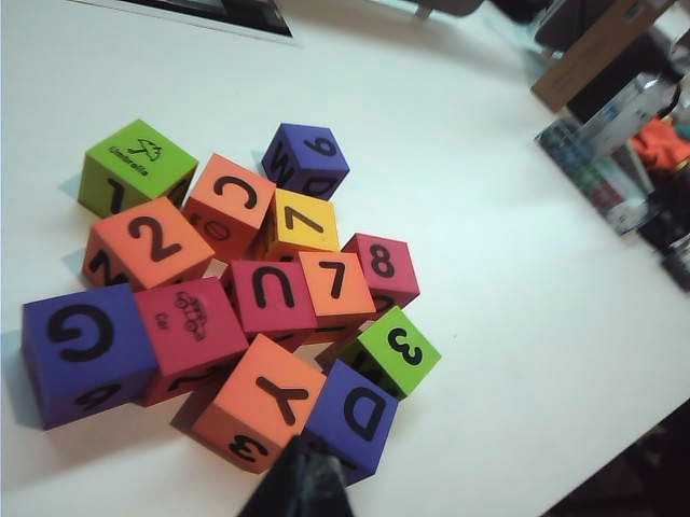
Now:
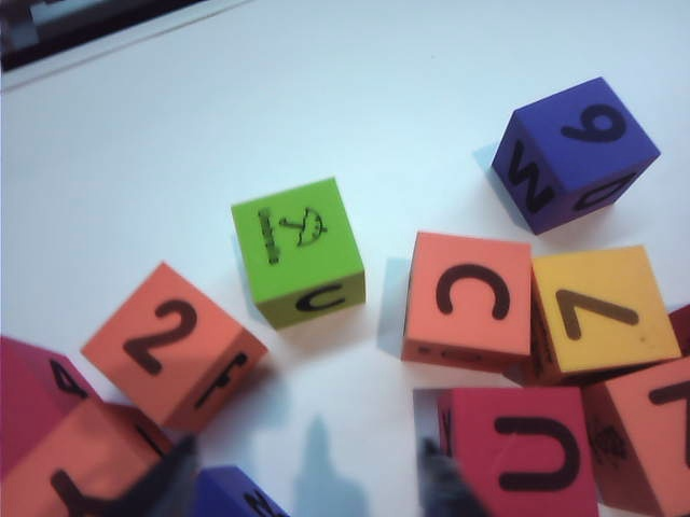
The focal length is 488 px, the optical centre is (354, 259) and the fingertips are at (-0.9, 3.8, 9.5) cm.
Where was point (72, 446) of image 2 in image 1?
out of view
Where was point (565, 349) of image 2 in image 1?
[282, 231]
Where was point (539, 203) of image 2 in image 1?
[285, 178]
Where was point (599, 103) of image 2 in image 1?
[325, 138]
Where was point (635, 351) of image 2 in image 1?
[318, 243]
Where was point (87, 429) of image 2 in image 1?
out of view
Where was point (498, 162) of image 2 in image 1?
[265, 159]
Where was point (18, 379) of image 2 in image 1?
out of view
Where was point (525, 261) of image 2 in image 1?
[271, 189]
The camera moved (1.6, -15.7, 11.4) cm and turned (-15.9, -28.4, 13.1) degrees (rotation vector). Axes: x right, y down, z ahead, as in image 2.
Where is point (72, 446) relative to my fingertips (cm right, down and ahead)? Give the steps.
Same point in image 1: out of view, so can't triangulate
Estimated depth ≈ 19.4 cm
Right of the camera = (x − centre x) × depth ÷ focal length = (72 − 354) × 19.4 ÷ 488 = -11.2 cm
Down from the camera = (y − centre y) × depth ÷ focal length = (446 − 259) × 19.4 ÷ 488 = 7.4 cm
Offset = (right, down, depth) − fingertips = (-11.2, 7.4, 19.4) − (-0.9, 3.8, 9.5) = (-10.3, 3.6, 9.9) cm
Is that point where the fingertips would close? no
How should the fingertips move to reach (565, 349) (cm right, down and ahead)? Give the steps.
Same point in image 1: (282, 231)
Lens distortion: small
With the camera's turn undone = (282, 231) rotated by (15.9, 28.4, -13.1) degrees = (512, 72)
Disparity in y = 72 − 349 = -277 px
Pixels from centre = 72 − 259 = -187 px
Depth = (focal length × move down − pixels from centre × move ahead) ÷ disparity = (488 × (-15.7) − (-187) × 11.4) ÷ (-277) = (-7661.6 − (-2131.8)) ÷ (-277) = -5529.8 ÷ (-277) = 20.0 cm
Right of the camera = (x − centre x) × depth ÷ focal length = (565 − 354) × 20.0 ÷ 488 = 8.6 cm
Down from the camera = (y − centre y) × depth ÷ focal length = (349 − 259) × 20.0 ÷ 488 = 3.7 cm
Offset = (right, down, depth) − fingertips = (8.6, 3.7, 20.0) − (-0.9, 3.8, 9.5) = (9.5, -0.1, 10.5) cm
Is that point where the fingertips would close? no
